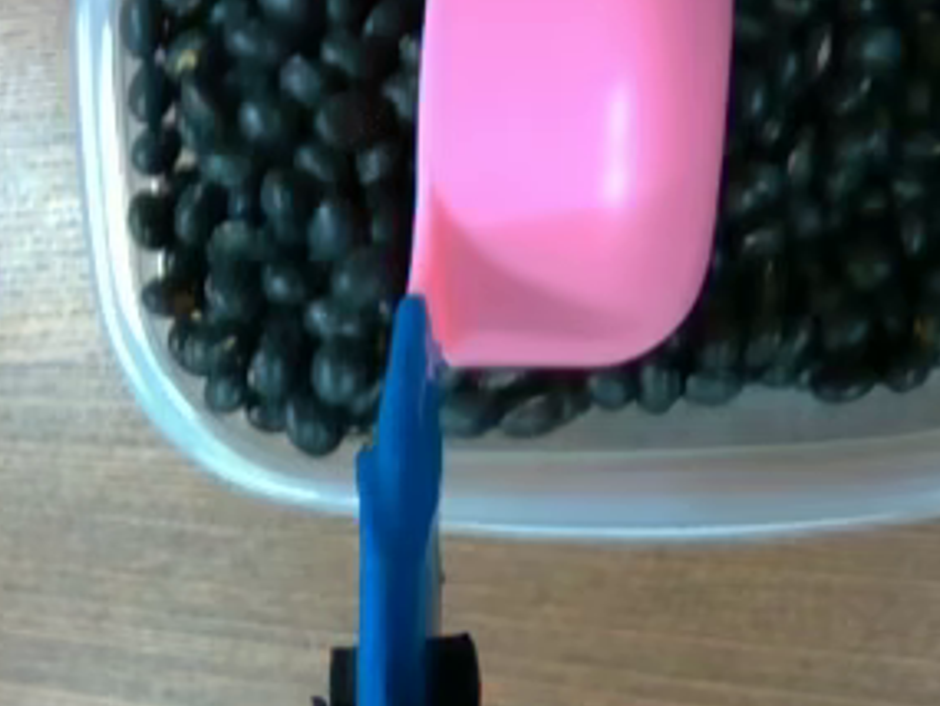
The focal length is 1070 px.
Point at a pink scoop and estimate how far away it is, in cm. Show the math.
Location: (575, 47)
Edges: (423, 93), (722, 113)
Size in pixels = √((722 − 423)² + (113 − 93)²) = 300 px
Physical size ≈ 3.7 cm
Depth = focal length × physical size ÷ size in pixels = 1070 × 3.7 ÷ 300 = 13.2 cm
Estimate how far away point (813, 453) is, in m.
0.151
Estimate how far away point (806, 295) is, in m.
0.179
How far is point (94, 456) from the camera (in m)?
0.260
